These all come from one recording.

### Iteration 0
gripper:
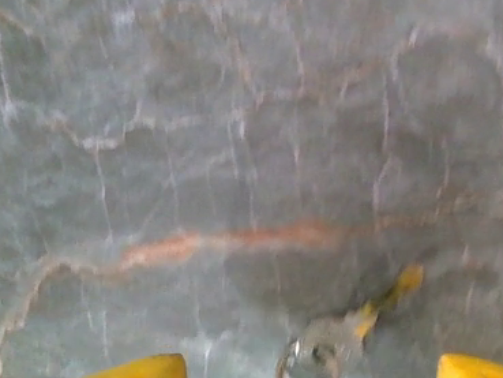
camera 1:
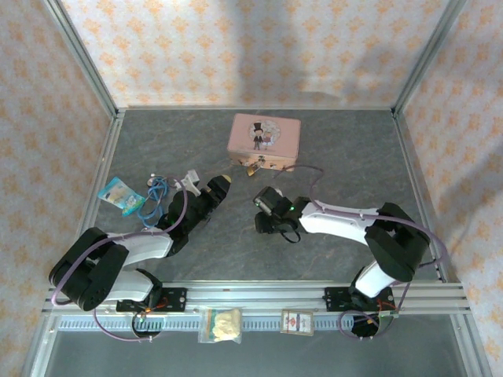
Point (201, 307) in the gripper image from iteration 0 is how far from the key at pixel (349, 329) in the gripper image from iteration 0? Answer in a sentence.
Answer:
Point (201, 307) in the gripper image from iteration 0 lies at a distance from the key at pixel (349, 329) in the gripper image from iteration 0 of about 37 mm.

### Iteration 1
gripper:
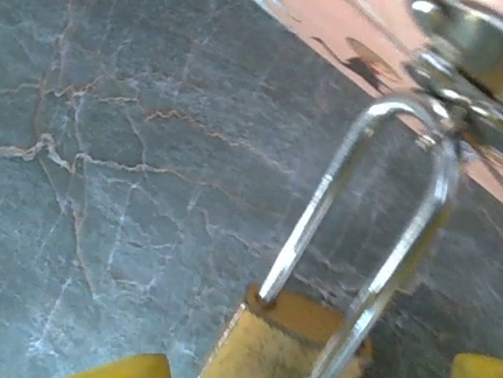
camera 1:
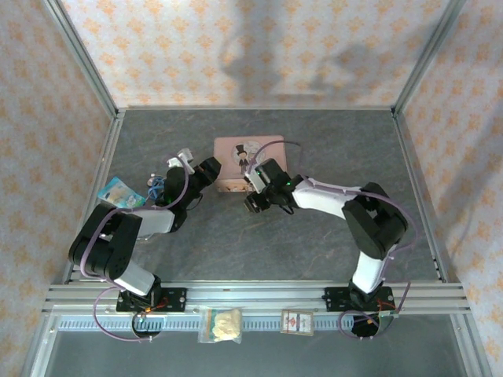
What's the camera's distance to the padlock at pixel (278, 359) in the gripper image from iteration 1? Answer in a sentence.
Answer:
Relative to the camera, the padlock at pixel (278, 359) in the gripper image from iteration 1 sits at a depth of 108 mm.
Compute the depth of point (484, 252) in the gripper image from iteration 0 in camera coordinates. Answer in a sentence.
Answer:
Point (484, 252) in the gripper image from iteration 0 appears at a camera distance of 111 mm.
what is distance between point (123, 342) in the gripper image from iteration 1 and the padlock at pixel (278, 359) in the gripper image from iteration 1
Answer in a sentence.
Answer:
The straight-line distance between point (123, 342) in the gripper image from iteration 1 and the padlock at pixel (278, 359) in the gripper image from iteration 1 is 50 mm.
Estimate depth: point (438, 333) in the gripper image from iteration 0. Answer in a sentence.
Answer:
The depth of point (438, 333) in the gripper image from iteration 0 is 115 mm.
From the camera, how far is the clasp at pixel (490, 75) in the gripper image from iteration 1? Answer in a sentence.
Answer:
Seen from the camera, the clasp at pixel (490, 75) in the gripper image from iteration 1 lies at a depth of 58 mm.
